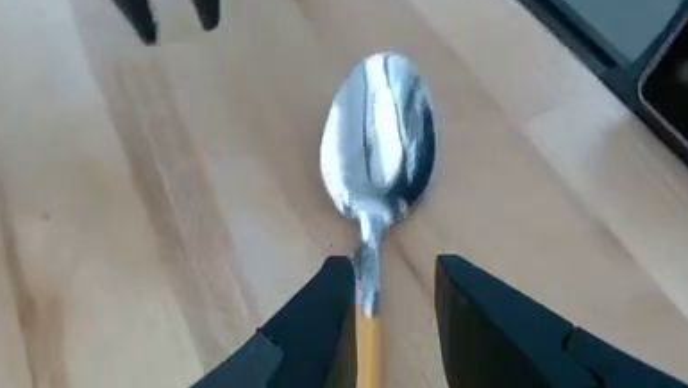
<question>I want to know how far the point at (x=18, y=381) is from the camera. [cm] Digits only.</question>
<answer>17</answer>
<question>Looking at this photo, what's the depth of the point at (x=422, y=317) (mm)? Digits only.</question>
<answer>180</answer>
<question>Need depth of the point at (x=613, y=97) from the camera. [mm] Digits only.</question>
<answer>228</answer>
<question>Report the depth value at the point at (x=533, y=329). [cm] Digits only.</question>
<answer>7</answer>
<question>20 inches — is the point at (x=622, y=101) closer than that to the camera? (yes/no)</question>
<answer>Yes</answer>
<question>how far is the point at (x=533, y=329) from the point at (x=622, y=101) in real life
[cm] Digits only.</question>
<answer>18</answer>
